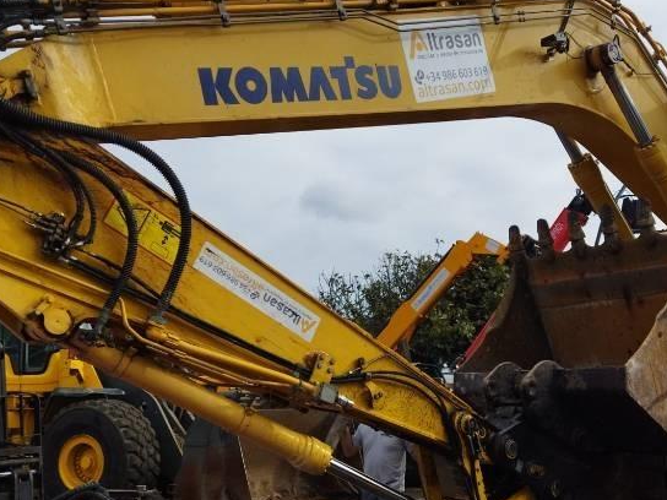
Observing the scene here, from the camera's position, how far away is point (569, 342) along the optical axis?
6.32 meters

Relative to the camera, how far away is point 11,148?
4.21m

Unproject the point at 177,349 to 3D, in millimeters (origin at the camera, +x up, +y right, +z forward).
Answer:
(-415, -642, 4342)

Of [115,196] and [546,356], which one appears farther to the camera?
[546,356]

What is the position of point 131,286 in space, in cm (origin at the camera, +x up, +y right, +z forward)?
(-15, -82, 434)

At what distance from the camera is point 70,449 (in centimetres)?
1103

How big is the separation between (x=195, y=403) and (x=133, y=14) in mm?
1642

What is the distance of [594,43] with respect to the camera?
5672 mm

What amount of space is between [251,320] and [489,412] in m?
1.52

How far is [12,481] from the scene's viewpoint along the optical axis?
322 inches

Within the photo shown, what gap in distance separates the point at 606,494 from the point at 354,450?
4439mm

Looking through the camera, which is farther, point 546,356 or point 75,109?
point 546,356

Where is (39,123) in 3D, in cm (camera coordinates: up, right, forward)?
(48, -112, 411)

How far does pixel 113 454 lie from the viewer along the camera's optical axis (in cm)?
1060

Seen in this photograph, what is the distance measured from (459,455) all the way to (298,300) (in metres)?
1.18

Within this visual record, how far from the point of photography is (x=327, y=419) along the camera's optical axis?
9.36m

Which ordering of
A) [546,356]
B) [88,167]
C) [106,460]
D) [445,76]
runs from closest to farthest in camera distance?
1. [88,167]
2. [445,76]
3. [546,356]
4. [106,460]

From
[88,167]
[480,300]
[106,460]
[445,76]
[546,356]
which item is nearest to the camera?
[88,167]

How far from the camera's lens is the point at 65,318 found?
164 inches

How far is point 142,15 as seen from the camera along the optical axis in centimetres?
446

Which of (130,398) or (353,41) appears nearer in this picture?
(353,41)

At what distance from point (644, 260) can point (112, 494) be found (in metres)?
4.74

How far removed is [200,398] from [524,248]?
9.43 ft
